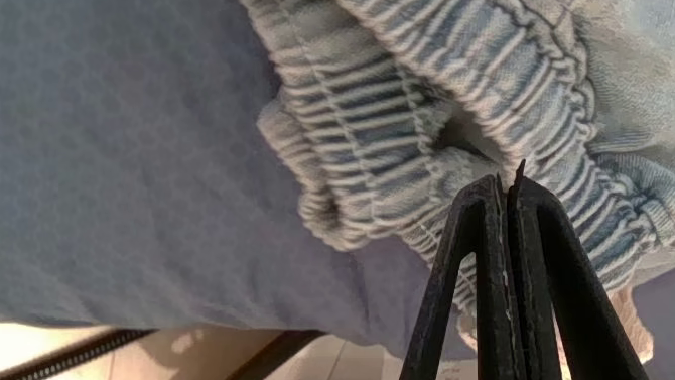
### I want to know how far the elastic waistband located at [445, 50] is from the camera. In cm, please.
18.2 cm

### I want to know how far point [605, 224] is from the camera. In cm, please.
20.7 cm

### I want to know how far point [522, 58] is from the camera. In cm, please.
18.9 cm

### I want to know how far point [1, 137] is from the camera. In cm, please.
24.5 cm

### I want to know how far point [56, 103] is from the camera. In cm, please.
24.2 cm

### I want to know how far point [85, 58] is from the camera. In cm, please.
23.9 cm

